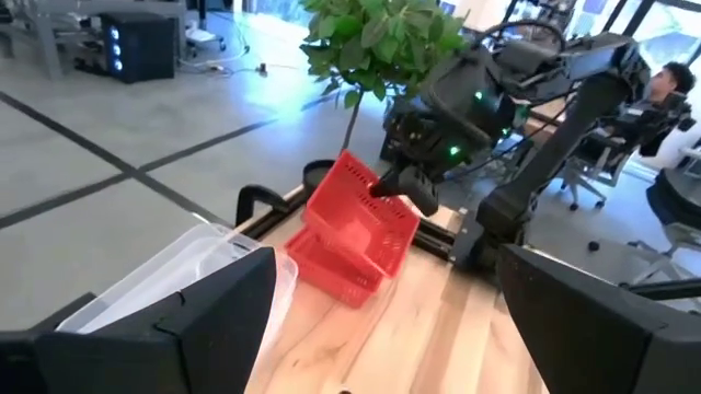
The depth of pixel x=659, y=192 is 2.28 m.
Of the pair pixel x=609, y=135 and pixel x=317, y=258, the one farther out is pixel x=609, y=135.
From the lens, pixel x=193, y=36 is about 4.06 m away.
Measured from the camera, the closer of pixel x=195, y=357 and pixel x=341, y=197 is pixel x=195, y=357.
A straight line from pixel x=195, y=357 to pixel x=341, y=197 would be 0.48 m long.
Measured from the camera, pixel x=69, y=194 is 1.80 m away.
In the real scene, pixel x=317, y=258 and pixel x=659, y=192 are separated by 2.66 m, point to point.
